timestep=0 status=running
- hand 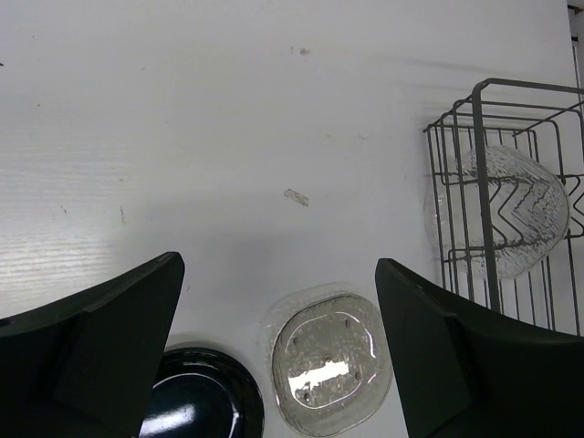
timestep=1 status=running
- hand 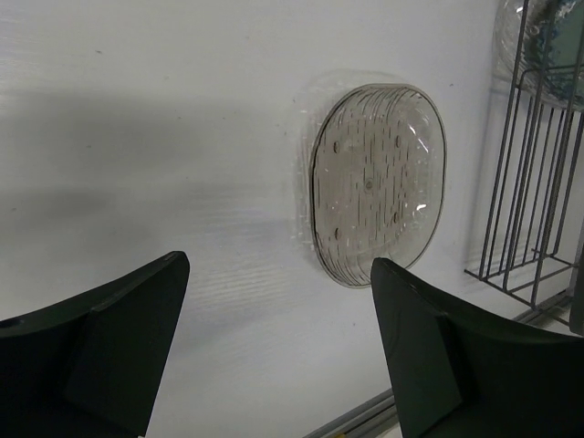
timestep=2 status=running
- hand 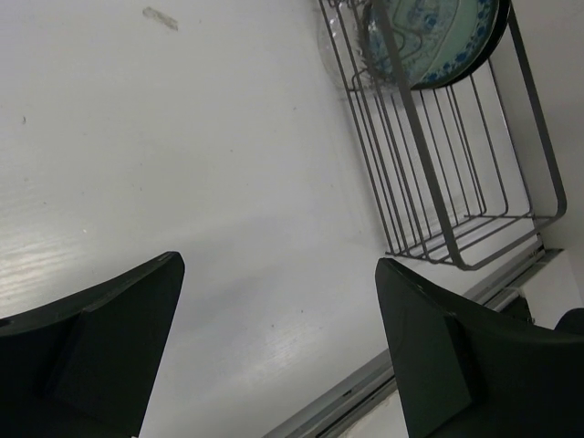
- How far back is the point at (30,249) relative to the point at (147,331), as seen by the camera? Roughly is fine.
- 13 cm
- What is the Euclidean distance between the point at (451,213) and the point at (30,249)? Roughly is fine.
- 48 cm
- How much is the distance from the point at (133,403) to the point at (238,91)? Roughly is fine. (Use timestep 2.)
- 30 cm
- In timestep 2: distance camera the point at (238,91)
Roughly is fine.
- 35 cm
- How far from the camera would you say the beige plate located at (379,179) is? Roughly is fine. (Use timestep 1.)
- 28 cm
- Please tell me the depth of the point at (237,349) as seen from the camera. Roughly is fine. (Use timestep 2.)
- 31 cm
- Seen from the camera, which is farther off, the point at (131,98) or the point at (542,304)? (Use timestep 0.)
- the point at (542,304)
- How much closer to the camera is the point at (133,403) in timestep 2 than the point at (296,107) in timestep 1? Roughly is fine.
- 11 cm
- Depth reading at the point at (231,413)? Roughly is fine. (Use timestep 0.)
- 34 cm
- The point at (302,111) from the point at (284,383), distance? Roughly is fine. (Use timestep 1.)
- 19 cm
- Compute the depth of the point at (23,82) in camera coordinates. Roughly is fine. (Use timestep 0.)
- 30 cm
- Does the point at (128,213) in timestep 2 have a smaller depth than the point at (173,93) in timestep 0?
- yes
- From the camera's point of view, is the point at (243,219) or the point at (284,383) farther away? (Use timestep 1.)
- the point at (284,383)
